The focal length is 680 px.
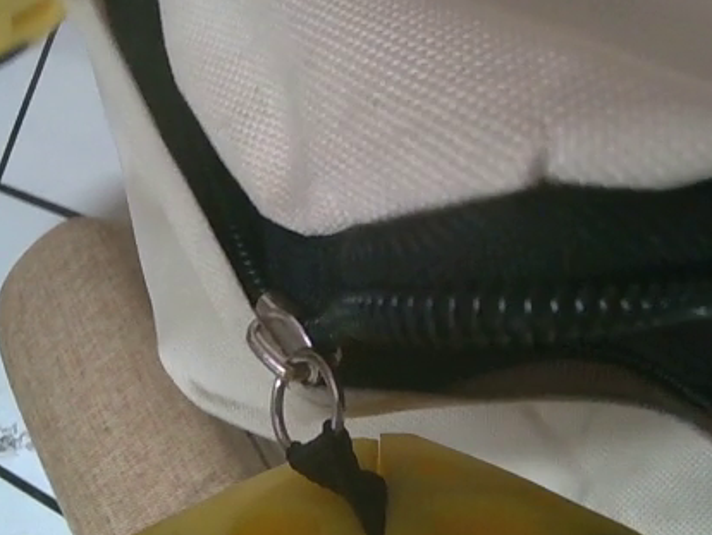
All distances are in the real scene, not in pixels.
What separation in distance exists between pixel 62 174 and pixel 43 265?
0.198 feet

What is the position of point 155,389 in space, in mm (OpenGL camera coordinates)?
(-58, -35, -201)

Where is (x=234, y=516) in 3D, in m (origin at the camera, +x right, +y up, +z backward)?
(-0.012, -0.025, -0.071)

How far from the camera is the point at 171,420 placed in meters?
0.20

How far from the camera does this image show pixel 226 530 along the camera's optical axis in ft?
0.23

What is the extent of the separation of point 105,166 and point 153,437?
0.12 meters

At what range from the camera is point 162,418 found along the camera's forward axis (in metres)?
0.20

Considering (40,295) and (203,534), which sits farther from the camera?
(40,295)

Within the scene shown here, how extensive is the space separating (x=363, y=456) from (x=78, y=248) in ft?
0.56

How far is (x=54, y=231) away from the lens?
231 mm

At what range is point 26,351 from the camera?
22.0 cm

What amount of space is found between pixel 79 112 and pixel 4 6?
15.9 centimetres

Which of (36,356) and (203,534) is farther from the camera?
(36,356)

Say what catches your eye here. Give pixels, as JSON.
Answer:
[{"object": "small metal ring", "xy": [282, 358]}]

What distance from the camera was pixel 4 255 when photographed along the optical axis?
0.28 meters

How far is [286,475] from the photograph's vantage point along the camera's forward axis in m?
0.08

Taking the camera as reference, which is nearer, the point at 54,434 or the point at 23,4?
the point at 23,4

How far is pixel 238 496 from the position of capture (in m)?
0.07
